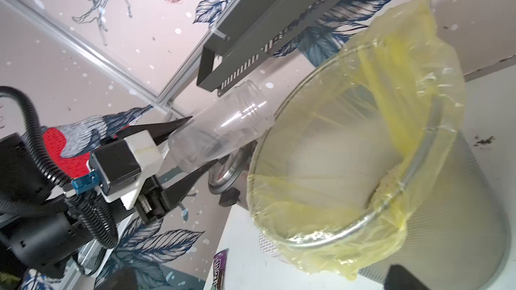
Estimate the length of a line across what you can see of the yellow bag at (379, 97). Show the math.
Actual span ~ 28.7 cm
Endpoints: (294, 264), (428, 3)
Apparent span = sqrt((428 - 294)**2 + (264 - 3)**2) = 293 px
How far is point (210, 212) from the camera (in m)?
0.992
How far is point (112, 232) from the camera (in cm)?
25.0
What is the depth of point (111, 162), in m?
0.193
